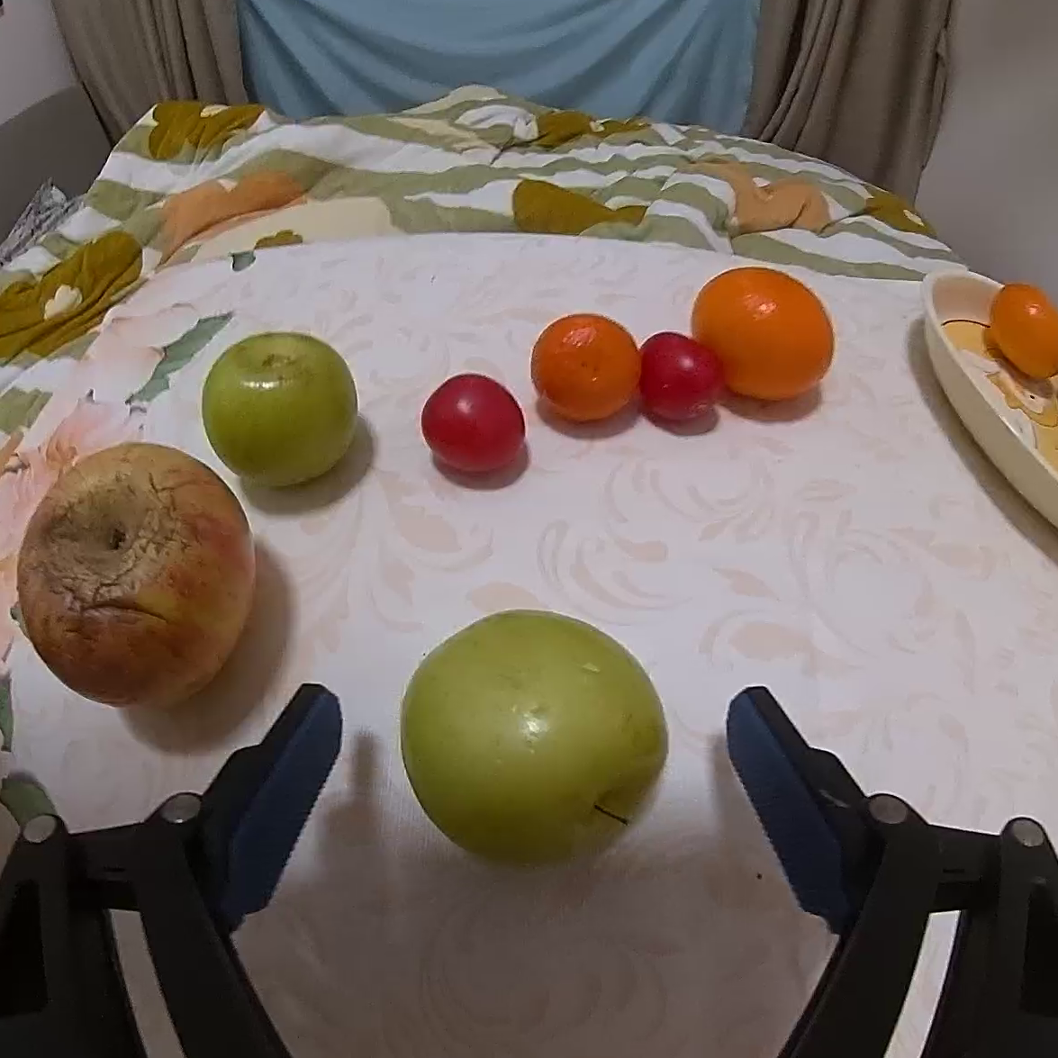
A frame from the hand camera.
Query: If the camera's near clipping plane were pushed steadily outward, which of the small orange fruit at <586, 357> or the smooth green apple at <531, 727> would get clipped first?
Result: the smooth green apple
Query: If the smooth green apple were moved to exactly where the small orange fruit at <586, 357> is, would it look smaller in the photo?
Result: yes
